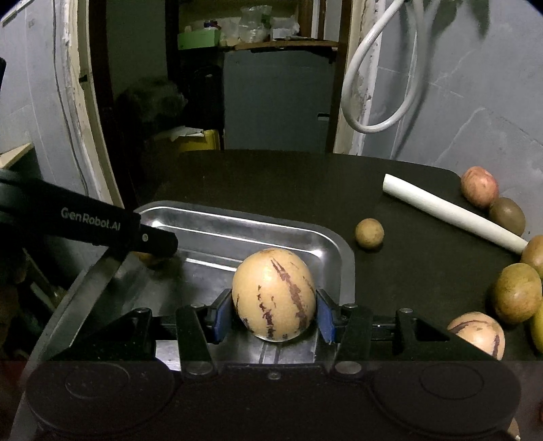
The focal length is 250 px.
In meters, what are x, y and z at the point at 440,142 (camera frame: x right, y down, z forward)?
(0.339, -0.185, 0.415)

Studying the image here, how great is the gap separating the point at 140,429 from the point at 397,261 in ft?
0.734

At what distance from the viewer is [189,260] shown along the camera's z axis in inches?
7.83

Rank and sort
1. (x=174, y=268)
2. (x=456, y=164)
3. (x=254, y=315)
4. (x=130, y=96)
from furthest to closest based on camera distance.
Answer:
1. (x=130, y=96)
2. (x=456, y=164)
3. (x=174, y=268)
4. (x=254, y=315)

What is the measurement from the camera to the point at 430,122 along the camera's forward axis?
1.431ft

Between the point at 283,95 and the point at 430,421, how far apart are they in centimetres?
100.7

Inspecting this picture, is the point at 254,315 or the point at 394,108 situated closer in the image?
the point at 254,315

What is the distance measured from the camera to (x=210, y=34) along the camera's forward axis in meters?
1.228

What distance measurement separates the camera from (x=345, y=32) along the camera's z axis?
0.473 m

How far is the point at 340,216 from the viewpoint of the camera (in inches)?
9.86

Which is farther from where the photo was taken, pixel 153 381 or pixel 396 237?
pixel 396 237

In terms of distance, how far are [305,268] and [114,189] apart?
2.617ft

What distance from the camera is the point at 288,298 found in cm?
11.6

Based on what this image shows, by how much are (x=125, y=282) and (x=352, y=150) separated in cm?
62.6

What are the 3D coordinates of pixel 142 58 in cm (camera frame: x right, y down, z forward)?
(-86.3, -113.7, 118.5)

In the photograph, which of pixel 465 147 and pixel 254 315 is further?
pixel 465 147

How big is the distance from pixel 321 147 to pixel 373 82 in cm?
53.6

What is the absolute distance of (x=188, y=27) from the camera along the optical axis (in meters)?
1.207

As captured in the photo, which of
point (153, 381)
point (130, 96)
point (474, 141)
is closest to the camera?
point (153, 381)

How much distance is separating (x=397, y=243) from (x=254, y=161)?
8.05 inches

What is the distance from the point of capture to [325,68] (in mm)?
804

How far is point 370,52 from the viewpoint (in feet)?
1.479

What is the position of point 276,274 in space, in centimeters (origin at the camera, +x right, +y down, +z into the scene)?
(0.0, 2.0, 11.8)
